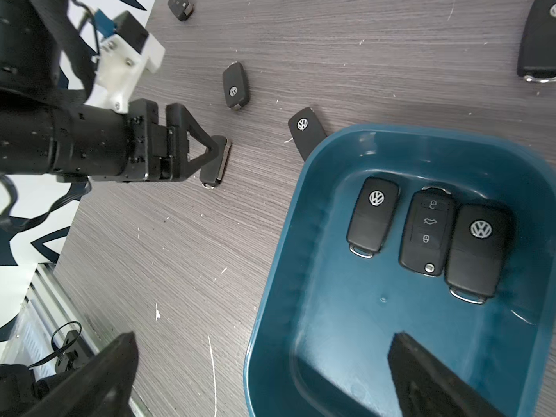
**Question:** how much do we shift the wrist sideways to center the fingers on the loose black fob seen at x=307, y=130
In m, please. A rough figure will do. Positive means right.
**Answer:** 0.04

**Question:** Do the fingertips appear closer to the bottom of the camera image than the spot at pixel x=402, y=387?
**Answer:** no

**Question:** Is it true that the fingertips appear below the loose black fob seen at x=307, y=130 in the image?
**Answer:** yes

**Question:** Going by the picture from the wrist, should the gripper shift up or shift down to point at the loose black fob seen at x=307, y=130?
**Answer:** up

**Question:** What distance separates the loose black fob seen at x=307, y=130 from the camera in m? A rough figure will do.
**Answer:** 0.30

